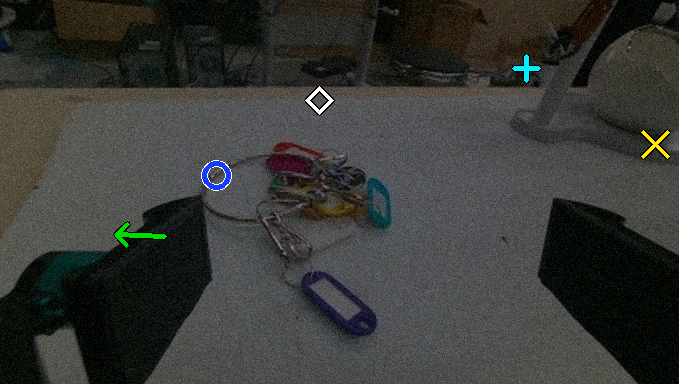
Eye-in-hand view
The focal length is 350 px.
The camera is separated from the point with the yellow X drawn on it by 15.9 inches.
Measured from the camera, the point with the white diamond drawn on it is 15.9 inches away.
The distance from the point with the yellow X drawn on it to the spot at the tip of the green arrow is 21.5 inches.
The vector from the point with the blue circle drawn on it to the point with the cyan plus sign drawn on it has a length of 96.4 inches.
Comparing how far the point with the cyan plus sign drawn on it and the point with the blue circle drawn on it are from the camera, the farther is the point with the cyan plus sign drawn on it.
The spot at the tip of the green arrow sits 8.1 inches from the camera.
